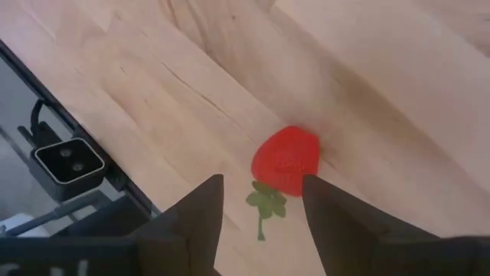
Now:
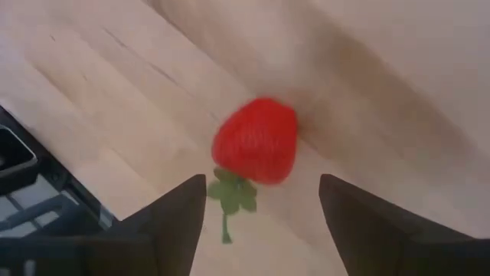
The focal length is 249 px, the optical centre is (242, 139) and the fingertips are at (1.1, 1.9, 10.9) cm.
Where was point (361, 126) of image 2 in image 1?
[371, 151]
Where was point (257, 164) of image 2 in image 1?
[287, 180]
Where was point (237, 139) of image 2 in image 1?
[273, 160]
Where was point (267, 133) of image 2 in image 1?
[296, 155]
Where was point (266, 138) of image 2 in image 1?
[295, 159]
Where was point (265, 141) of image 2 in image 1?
[294, 161]
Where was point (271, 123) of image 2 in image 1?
[299, 147]
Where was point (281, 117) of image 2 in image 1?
[307, 143]
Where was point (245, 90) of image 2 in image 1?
[278, 118]
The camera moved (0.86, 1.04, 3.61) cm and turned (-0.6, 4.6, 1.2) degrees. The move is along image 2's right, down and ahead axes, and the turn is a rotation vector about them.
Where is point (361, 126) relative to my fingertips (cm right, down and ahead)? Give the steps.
In image 1: (371, 151)
Lens distortion: small
With the camera's turn undone = (371, 151) rotated by (0.6, -4.6, -1.2) degrees = (347, 146)
Disparity in y = 146 - 126 = 20 px
Pixels from centre = 146 - 139 = 7 px
Depth = (focal length · move down - pixels from centre · move ahead) / disparity = (249 · 1.04 - 7 · 3.61) / 20 = (258.96 - 25.27) / 20 = 233.69 / 20 = 11.7 cm
Right of the camera = (x - centre x) · depth / focal length = (361 - 242) · 11.7 / 249 = 5.6 cm
Down from the camera = (y - centre y) · depth / focal length = (126 - 139) · 11.7 / 249 = -0.6 cm
Offset = (right, down, depth) - fingertips = (5.6, -0.6, 11.7) - (1.1, 1.9, 10.9) = (4.5, -2.5, 0.8) cm
Between the fingers? no
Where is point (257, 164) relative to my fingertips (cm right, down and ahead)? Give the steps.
In image 1: (287, 180)
Lens distortion: small
With the camera's turn undone = (287, 180) rotated by (0.6, -4.6, -1.2) degrees = (267, 176)
Disparity in y = 176 - 164 = 12 px
Pixels from centre = 176 - 139 = 37 px
Depth = (focal length · move down - pixels from centre · move ahead) / disparity = (249 · 1.04 - 37 · 3.61) / 12 = (258.96 - 133.57) / 12 = 125.39 / 12 = 10.4 cm
Right of the camera = (x - centre x) · depth / focal length = (257 - 242) · 10.4 / 249 = 0.6 cm
Down from the camera = (y - centre y) · depth / focal length = (164 - 139) · 10.4 / 249 = 1.0 cm
Offset = (right, down, depth) - fingertips = (0.6, 1.0, 10.4) - (1.1, 1.9, 10.9) = (-0.5, -0.9, -0.5) cm
Between the fingers? yes
